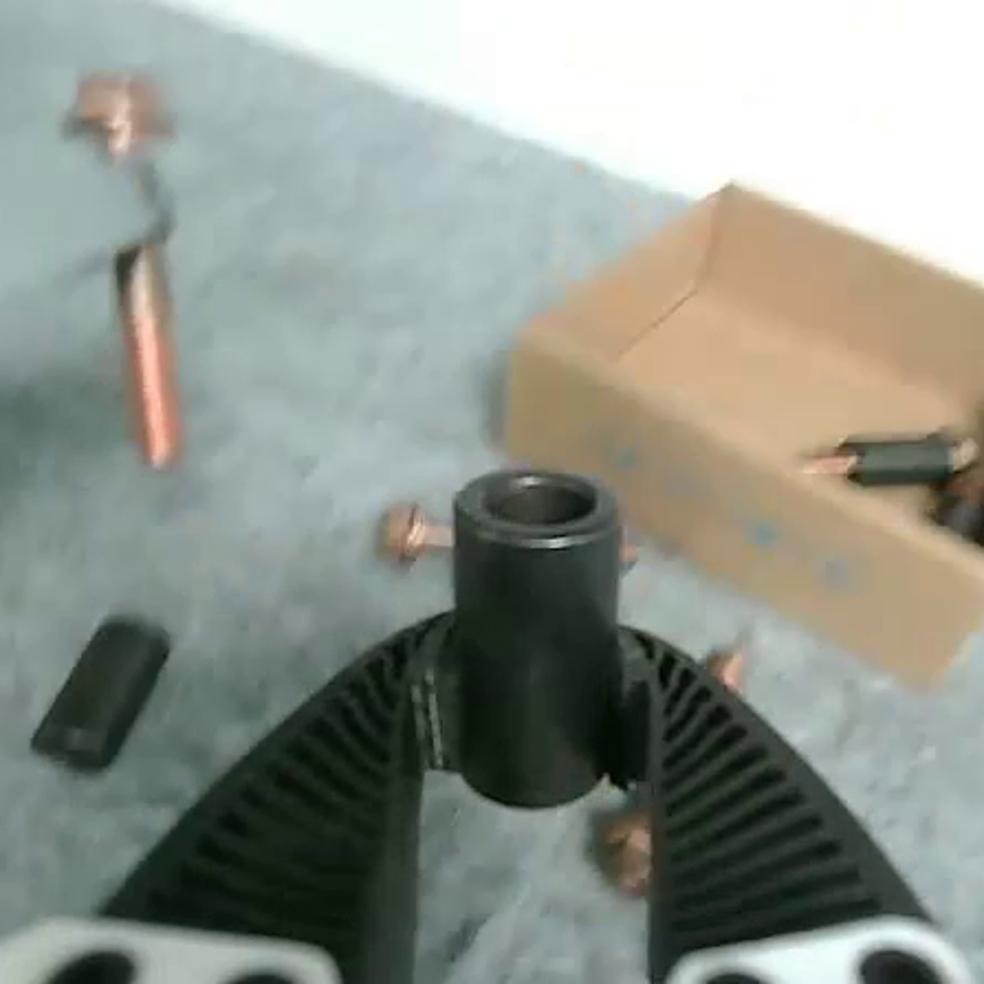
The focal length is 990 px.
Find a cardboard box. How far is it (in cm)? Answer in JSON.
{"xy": [742, 511], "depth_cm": 27.6}
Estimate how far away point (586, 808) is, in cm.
23.8
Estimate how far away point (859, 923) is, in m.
0.08
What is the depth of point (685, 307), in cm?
41.1
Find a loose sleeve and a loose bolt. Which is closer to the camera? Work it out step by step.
Loose sleeve: pixel (102, 687), depth: about 22.9 cm
Loose bolt: pixel (403, 533), depth: about 27.9 cm
Depths: 22.9 < 27.9
Answer: loose sleeve
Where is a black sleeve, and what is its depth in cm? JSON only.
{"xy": [529, 632], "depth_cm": 10.7}
